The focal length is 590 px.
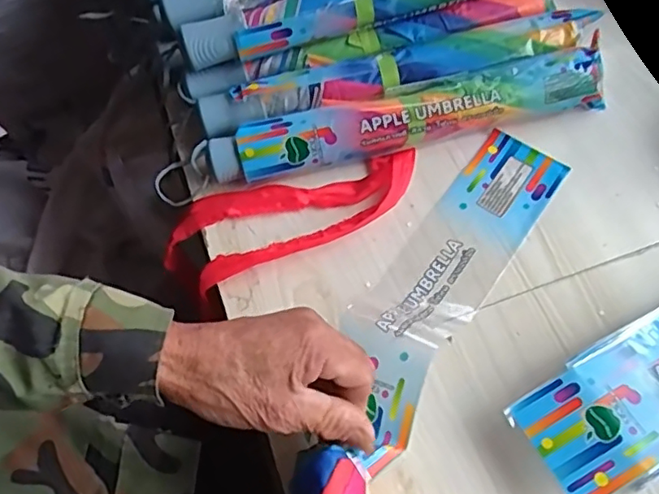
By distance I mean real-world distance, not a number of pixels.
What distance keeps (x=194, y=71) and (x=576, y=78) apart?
1.073ft

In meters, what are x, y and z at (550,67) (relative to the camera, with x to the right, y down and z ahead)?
(0.187, -0.152, 0.502)

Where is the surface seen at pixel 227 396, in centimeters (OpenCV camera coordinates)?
(-5.9, 8.5, 34.0)

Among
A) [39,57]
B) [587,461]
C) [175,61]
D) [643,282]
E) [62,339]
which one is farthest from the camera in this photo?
[39,57]

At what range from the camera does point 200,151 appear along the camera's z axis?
51.0 centimetres

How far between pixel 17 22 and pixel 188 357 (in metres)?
0.652

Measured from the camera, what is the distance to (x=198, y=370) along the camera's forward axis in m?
0.341

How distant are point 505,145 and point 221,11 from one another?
0.900 feet

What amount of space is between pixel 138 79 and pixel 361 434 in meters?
0.674

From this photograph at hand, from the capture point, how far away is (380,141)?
498 mm

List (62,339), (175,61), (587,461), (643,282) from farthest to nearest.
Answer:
(175,61), (643,282), (587,461), (62,339)

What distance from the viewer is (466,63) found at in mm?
514

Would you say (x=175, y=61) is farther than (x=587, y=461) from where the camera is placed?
Yes

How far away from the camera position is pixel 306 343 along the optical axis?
35.0 centimetres

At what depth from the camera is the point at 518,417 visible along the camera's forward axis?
39.6 centimetres

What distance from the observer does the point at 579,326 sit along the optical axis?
45.1 centimetres

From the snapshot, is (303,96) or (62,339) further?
(303,96)

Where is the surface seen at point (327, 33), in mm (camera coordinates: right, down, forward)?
(-1, -186, 516)

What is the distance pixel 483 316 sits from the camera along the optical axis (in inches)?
18.04

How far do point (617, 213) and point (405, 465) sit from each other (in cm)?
27.0

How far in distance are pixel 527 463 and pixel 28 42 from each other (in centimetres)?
78.9

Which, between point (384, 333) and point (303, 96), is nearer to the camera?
point (384, 333)

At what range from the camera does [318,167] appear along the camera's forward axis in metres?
0.504
